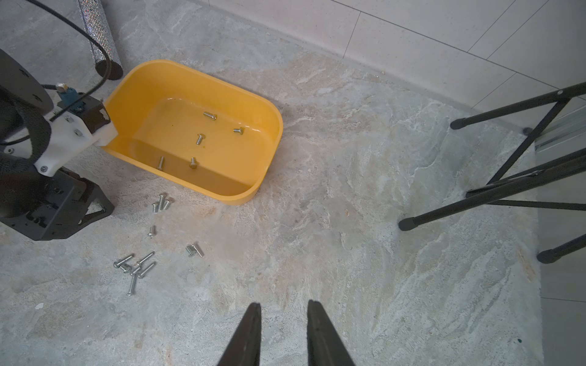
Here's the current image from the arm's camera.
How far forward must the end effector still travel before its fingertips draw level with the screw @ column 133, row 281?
140 mm
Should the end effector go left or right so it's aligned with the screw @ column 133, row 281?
Left
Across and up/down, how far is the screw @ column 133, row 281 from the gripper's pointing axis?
Left 211 mm, down 140 mm
